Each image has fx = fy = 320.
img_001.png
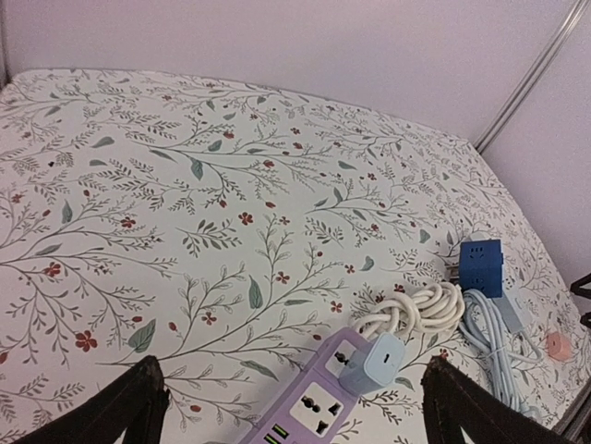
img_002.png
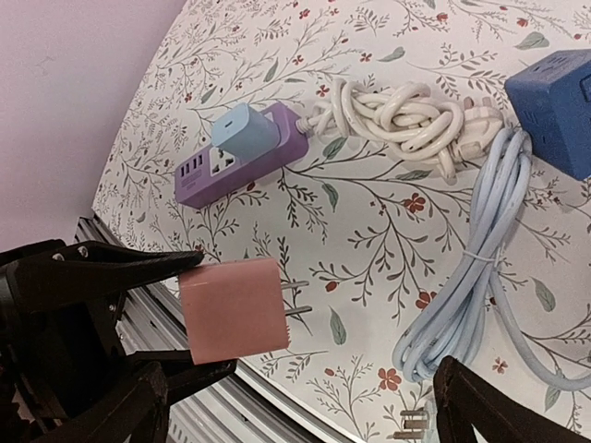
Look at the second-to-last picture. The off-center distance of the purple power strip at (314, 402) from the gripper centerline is 1.6 centimeters to the right.
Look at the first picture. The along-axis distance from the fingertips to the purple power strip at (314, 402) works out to 7.1 centimeters.
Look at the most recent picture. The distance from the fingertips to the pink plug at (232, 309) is 4.2 centimeters.
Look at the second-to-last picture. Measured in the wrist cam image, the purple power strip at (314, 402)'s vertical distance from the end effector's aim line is 13.0 centimeters down.
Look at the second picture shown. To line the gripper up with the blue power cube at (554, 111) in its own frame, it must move 8.8 centimeters up.
